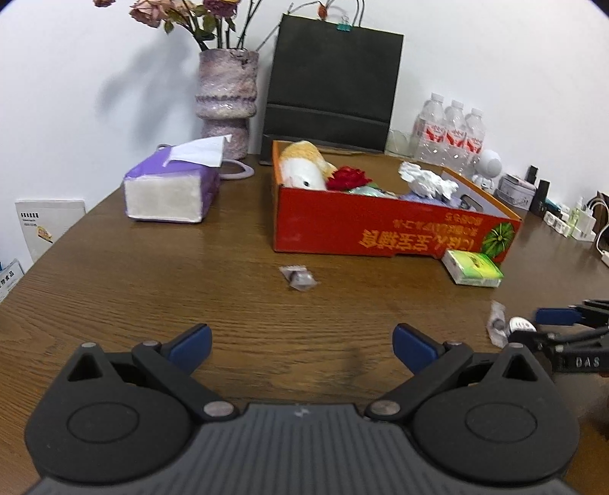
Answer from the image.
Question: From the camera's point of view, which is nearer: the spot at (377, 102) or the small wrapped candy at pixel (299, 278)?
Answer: The small wrapped candy at pixel (299, 278)

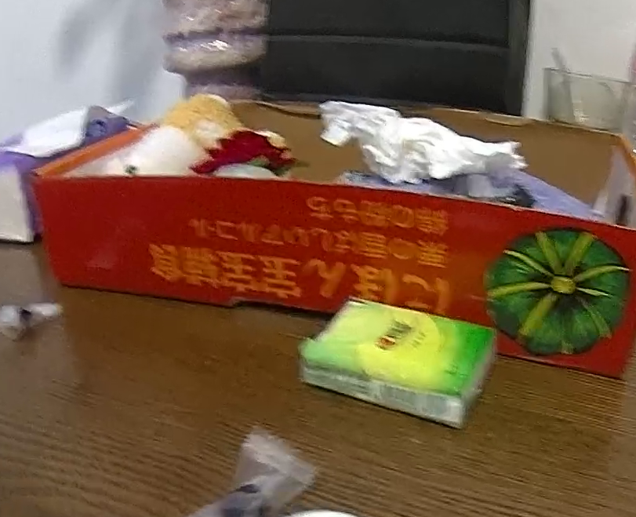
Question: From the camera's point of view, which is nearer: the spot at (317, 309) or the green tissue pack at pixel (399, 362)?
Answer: The green tissue pack at pixel (399, 362)

